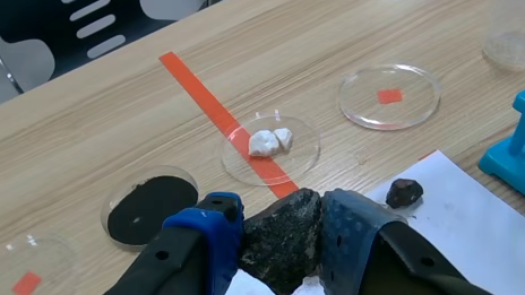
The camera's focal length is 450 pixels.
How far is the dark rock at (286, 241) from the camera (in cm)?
13.4
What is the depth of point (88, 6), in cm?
109.6
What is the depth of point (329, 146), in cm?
40.3
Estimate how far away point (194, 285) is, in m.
0.108
